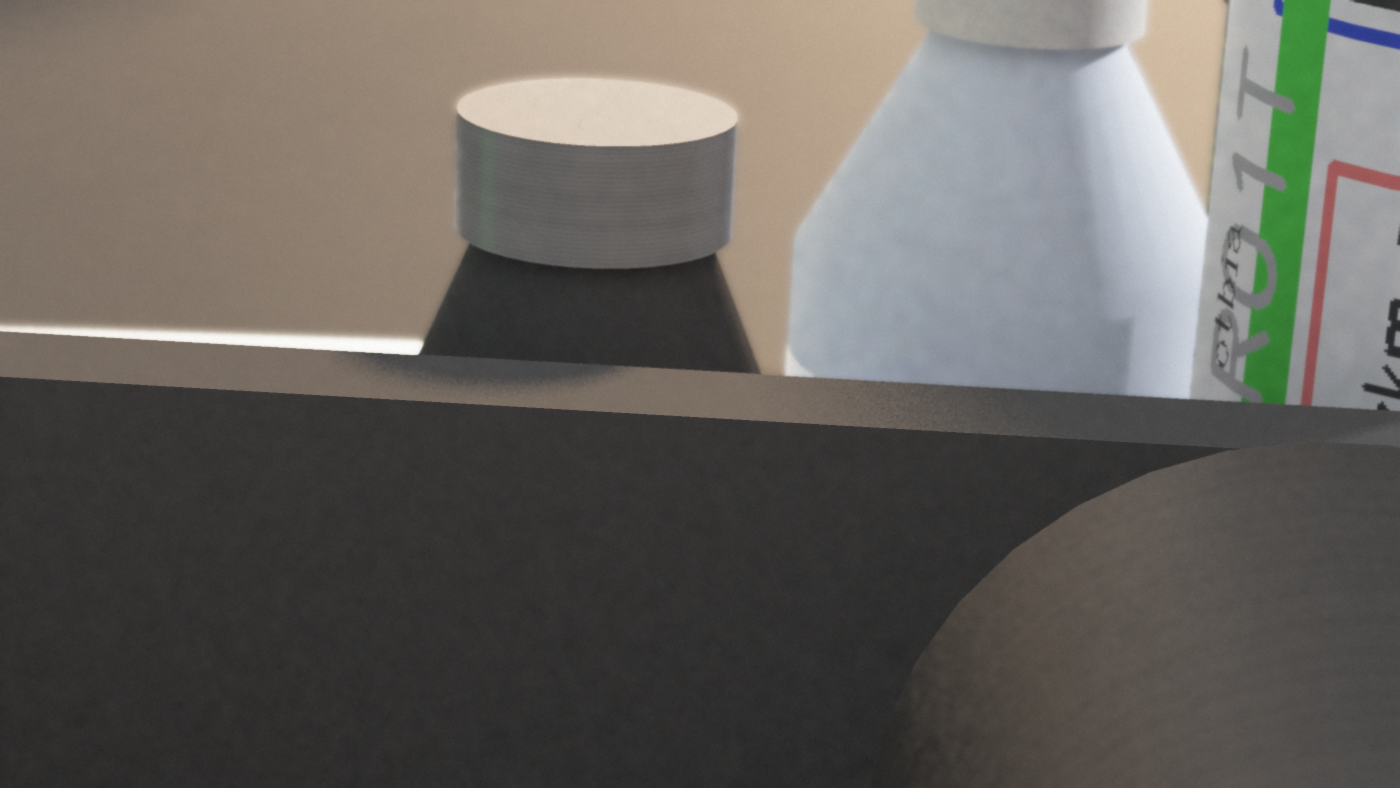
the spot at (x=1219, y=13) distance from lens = 41.9 inches
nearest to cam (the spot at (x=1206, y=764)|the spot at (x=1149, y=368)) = the spot at (x=1206, y=764)
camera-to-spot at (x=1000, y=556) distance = 11.4 inches
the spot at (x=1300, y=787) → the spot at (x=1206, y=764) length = 0.3 inches
